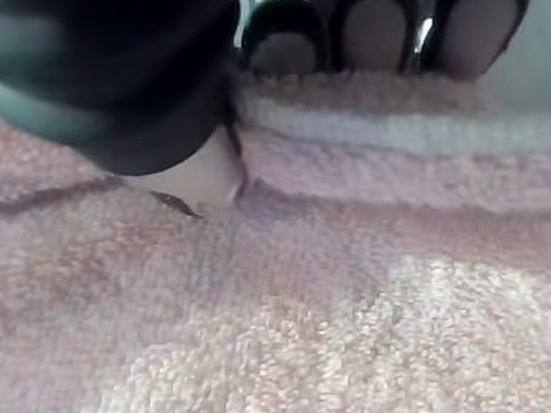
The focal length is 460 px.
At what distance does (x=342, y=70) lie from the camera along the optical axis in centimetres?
10.5

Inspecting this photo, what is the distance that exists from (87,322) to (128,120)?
0.201 feet

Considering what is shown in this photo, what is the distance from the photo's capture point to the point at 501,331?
0.10 meters

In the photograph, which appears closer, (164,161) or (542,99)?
(164,161)

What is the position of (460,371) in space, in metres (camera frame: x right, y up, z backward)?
(0.039, -0.034, -0.098)

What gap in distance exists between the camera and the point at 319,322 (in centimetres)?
10.2

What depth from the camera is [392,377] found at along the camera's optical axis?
0.10 metres

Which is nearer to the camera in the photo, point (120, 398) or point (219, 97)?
point (219, 97)

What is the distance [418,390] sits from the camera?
0.316 feet

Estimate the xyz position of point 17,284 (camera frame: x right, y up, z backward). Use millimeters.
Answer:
(-61, -18, -113)

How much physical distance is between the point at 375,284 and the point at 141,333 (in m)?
0.05

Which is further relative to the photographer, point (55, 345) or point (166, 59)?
point (55, 345)

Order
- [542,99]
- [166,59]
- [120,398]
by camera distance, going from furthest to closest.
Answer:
[542,99], [120,398], [166,59]

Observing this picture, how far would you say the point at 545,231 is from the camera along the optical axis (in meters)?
0.11

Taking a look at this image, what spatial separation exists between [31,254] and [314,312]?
0.226 feet

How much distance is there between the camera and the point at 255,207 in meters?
0.11

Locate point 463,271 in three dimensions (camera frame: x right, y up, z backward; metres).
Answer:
(0.044, -0.015, -0.105)

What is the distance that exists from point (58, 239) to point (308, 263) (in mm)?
60

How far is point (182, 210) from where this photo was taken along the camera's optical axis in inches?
4.32

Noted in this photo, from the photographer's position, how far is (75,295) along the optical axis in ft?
0.36

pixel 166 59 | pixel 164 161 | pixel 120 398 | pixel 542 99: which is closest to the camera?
pixel 166 59

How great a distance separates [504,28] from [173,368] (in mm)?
104

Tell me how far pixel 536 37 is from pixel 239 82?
0.10 metres
